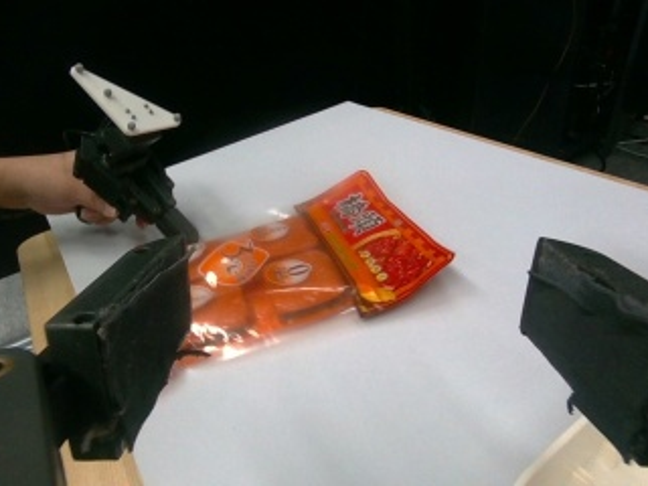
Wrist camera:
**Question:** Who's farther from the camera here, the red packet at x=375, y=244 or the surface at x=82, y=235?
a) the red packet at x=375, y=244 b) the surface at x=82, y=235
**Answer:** b

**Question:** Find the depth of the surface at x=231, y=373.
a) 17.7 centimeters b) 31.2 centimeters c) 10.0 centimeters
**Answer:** b

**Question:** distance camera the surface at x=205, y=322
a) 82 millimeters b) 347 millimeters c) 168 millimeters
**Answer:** b

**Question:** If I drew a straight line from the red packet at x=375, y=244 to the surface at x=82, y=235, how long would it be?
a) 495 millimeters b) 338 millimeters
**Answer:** b

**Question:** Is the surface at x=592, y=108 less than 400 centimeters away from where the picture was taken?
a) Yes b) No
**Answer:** a

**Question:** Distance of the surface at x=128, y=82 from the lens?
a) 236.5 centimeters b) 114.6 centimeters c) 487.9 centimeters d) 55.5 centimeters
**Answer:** b

